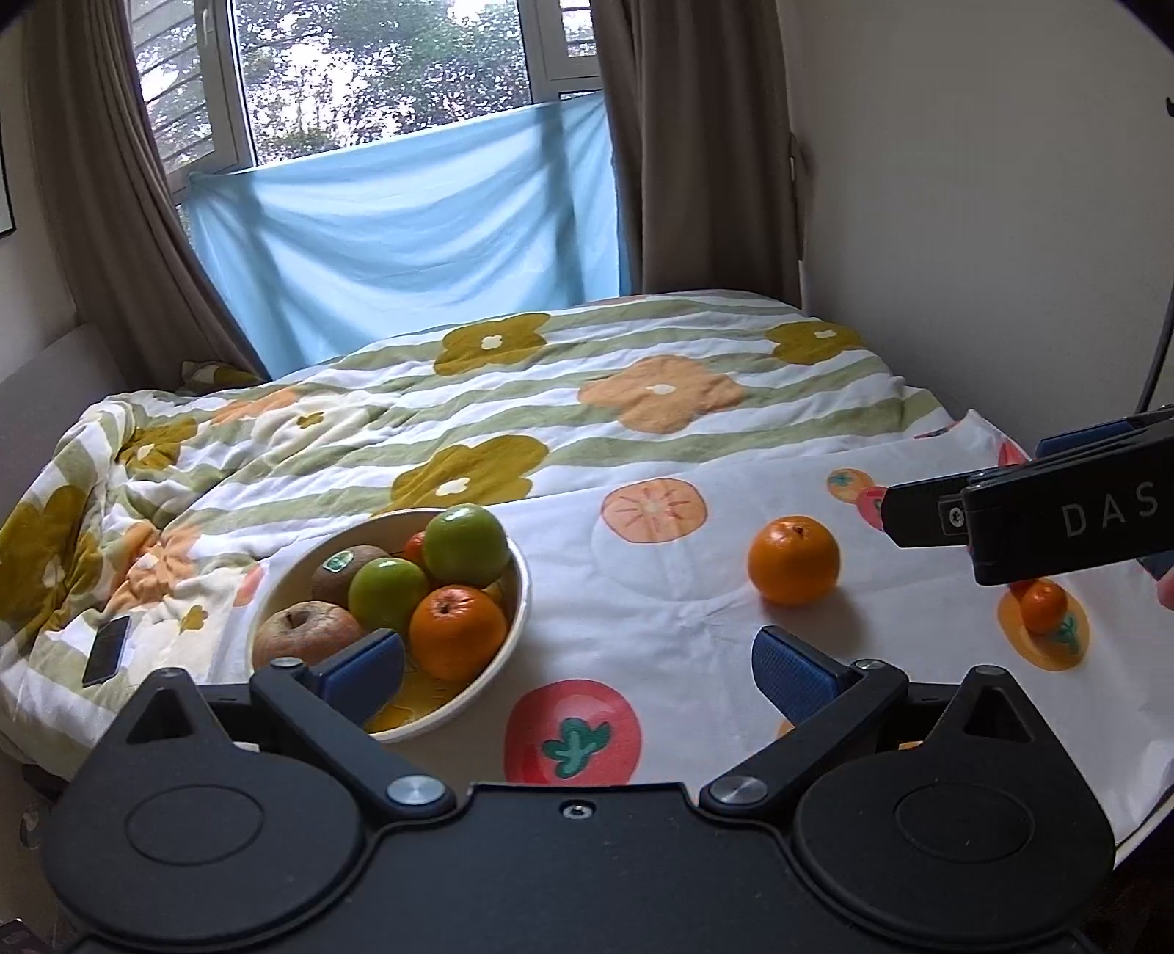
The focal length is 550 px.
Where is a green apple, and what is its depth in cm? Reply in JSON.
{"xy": [467, 548], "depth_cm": 32.3}
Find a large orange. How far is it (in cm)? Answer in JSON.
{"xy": [792, 564], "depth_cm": 30.6}
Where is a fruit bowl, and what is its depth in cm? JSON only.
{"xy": [417, 697], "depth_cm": 29.9}
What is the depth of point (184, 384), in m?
1.374
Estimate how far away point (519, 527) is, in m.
0.422
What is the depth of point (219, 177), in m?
1.116
